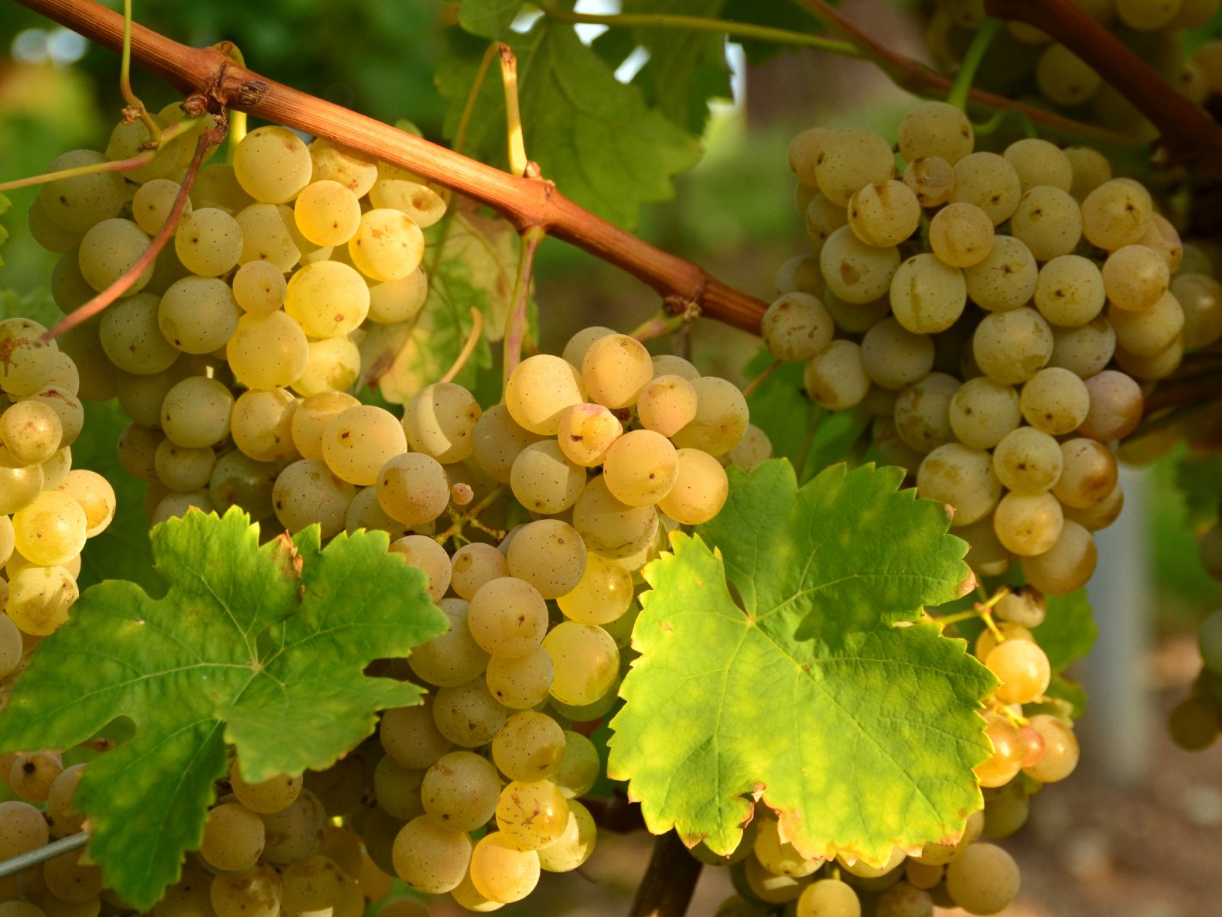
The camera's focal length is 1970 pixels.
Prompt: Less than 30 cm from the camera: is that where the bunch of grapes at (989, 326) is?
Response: No.

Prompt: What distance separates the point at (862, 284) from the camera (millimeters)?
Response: 416 mm.

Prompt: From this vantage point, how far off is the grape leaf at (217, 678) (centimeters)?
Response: 37.2 cm.

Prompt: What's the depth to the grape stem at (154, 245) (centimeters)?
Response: 38.2 cm.

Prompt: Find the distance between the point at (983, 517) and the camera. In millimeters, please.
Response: 422 mm.

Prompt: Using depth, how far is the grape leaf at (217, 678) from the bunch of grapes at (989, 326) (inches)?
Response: 6.9 in.

